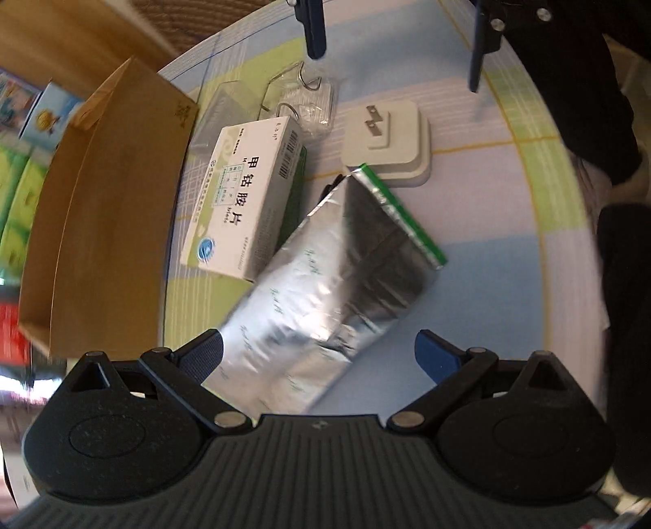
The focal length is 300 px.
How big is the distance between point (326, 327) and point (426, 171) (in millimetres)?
122

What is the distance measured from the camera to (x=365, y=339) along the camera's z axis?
164 mm

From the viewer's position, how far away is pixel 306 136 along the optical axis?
0.853 feet

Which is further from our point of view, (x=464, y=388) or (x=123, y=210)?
(x=123, y=210)

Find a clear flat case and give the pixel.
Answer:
(216,118)

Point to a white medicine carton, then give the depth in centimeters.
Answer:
[244, 195], 19.9 centimeters

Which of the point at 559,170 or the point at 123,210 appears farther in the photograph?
the point at 123,210

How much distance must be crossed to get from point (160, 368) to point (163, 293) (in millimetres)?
258

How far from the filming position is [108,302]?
0.24 m

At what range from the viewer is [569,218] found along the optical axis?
0.488ft

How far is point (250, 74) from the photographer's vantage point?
33.1 cm

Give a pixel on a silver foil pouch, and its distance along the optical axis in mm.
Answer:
(326, 281), 166 mm

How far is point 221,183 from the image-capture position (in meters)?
0.21

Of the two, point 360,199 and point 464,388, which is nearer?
point 464,388

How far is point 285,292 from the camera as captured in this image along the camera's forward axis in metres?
0.17

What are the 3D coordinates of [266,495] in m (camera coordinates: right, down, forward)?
(-0.009, 0.038, 0.037)

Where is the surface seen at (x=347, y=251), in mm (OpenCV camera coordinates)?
(15, -4, 169)

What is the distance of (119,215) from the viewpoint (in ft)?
0.83

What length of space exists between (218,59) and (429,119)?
0.36 m

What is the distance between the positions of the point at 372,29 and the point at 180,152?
0.27 m

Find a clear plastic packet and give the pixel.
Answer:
(309, 102)
